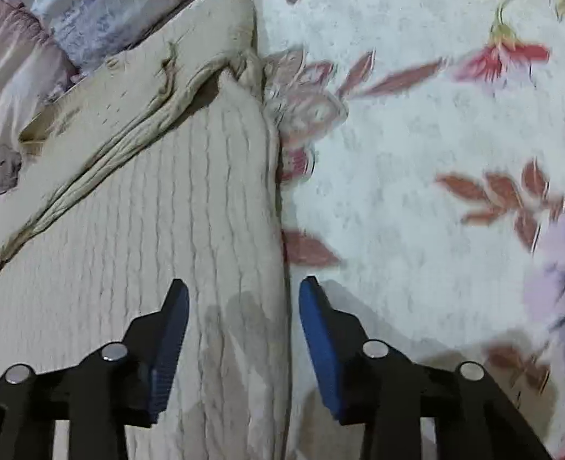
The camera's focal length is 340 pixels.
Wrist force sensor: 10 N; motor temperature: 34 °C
Query: Which one is closer to the lens, the point at x=142, y=265 or the floral bedspread at pixel x=462, y=150, in this image?
Result: The floral bedspread at pixel x=462, y=150 sits closer.
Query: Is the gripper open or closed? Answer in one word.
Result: Open
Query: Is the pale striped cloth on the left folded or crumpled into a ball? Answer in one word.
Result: Folded
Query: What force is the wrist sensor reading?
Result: 10 N
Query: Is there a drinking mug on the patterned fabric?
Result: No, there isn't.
